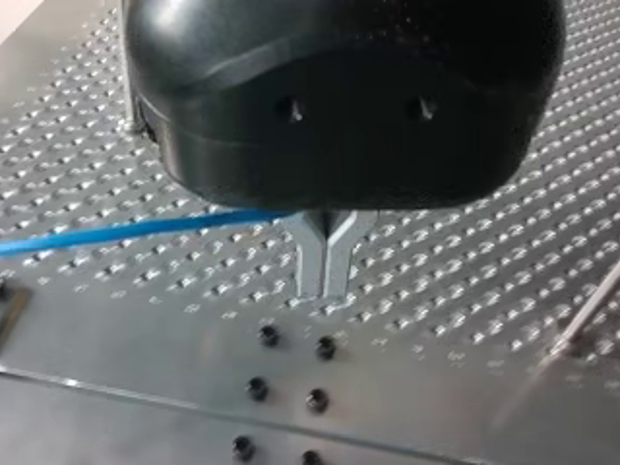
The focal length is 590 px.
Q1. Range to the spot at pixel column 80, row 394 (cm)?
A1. 26.6 cm

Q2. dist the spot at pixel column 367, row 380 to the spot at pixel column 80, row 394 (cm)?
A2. 13.7 cm

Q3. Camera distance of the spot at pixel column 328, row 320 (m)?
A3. 0.314 m

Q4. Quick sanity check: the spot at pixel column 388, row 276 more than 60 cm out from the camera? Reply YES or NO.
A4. NO

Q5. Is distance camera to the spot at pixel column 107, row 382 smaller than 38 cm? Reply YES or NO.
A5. YES

